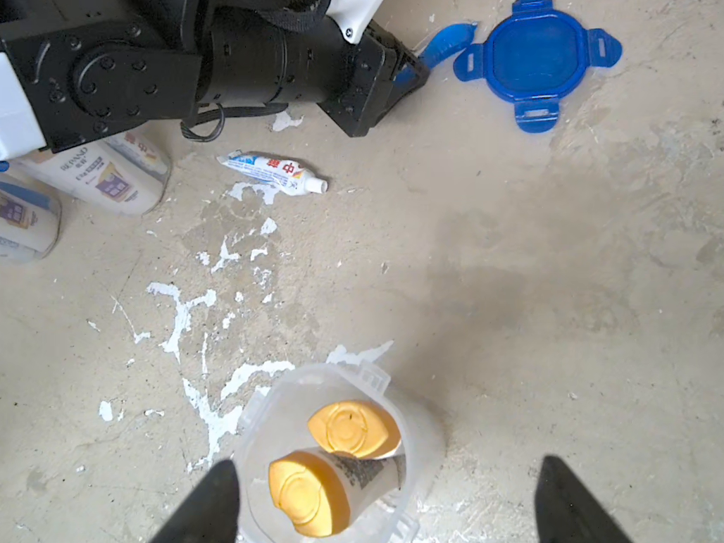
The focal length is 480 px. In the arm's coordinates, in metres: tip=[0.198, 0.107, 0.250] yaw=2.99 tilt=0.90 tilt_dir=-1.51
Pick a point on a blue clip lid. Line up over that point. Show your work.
Blue clip lid: pixel (538, 53)
Spot straight below the gripper: (479, 450)
Error right in the picture ≈ 0.069 m
Error up in the picture ≈ 0.280 m
Picture right, in the arm's axes = (cos(yaw), sin(yaw)) = (cos(2.99), sin(2.99)) = (-0.989, 0.151)
Picture up, in the arm's axes = (-sin(yaw), cos(yaw)) = (-0.151, -0.989)
Move = error right × picture right + error up × picture up = 0.069 × (-0.989, 0.151) + 0.280 × (-0.151, -0.989) = (-0.111, -0.267) m
Goal = tip + move = (0.198, 0.107) + (-0.111, -0.267) = (0.087, -0.160) m
Distance to move = √((-0.111)² + (-0.267)²) = 0.289 m
Lined up already (within 0.02 m)? 0.289 ≥ 0.02, so no
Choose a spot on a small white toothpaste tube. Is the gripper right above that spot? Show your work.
Small white toothpaste tube: pixel (289, 176)
Spot straight below the gripper: (479, 450)
Error right in the picture ≈ -0.146 m
Error up in the picture ≈ 0.198 m
Picture right, in the arm's axes = (cos(yaw), sin(yaw)) = (cos(2.99), sin(2.99)) = (-0.989, 0.151)
Picture up, in the arm's axes = (-sin(yaw), cos(yaw)) = (-0.151, -0.989)
Move = error right × picture right + error up × picture up = -0.146 × (-0.989, 0.151) + 0.198 × (-0.151, -0.989) = (0.114, -0.218) m
Goal = tip + move = (0.198, 0.107) + (0.114, -0.218) = (0.312, -0.111) m
Distance to move = √(0.114² + (-0.218)²) = 0.246 m
Lined up (within 0.02 m)? 0.246 ≥ 0.02, so no
